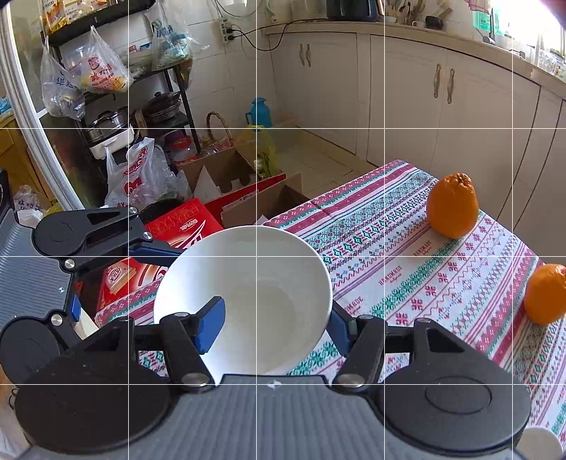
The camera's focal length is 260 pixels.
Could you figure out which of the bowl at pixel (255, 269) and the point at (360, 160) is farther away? point at (360, 160)
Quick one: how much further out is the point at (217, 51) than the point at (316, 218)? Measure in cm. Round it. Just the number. 91
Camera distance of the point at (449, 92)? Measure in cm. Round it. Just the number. 69
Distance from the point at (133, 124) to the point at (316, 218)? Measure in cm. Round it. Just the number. 122
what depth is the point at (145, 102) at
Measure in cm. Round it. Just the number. 126
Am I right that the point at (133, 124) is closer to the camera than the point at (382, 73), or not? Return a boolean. False
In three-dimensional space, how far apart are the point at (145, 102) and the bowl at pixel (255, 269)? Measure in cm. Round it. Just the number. 156
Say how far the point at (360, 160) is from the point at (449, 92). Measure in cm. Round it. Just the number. 68
